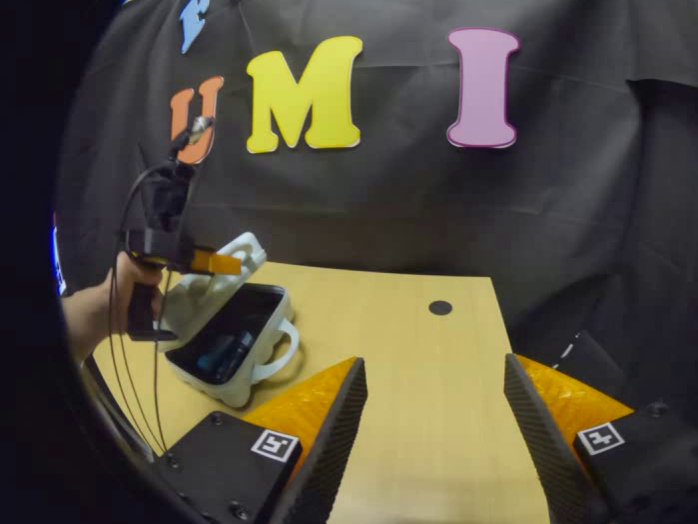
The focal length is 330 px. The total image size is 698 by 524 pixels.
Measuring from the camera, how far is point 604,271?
2.397 ft

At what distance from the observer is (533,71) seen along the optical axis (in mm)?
550

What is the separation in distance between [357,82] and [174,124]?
1.986 feet

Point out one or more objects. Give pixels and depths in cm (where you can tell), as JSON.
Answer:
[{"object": "white suitcase", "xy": [229, 336]}, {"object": "wooden desk", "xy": [411, 386], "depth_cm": 54.8}]

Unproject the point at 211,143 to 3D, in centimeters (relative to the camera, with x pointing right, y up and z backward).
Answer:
(-42.2, 37.7, -84.3)

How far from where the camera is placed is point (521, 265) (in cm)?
79.8

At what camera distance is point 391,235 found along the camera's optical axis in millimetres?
853

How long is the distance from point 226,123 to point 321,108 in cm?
28.9

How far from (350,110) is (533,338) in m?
0.934

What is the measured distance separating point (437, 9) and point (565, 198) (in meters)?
0.633

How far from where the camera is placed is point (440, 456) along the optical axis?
402 mm

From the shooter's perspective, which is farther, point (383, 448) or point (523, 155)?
point (523, 155)

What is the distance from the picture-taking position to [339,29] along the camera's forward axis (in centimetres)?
62.1

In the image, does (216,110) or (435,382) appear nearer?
(435,382)

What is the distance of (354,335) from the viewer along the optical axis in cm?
69.2

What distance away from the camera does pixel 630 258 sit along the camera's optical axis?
2.082ft

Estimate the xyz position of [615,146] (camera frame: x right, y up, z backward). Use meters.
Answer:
(0.640, 0.335, -0.567)
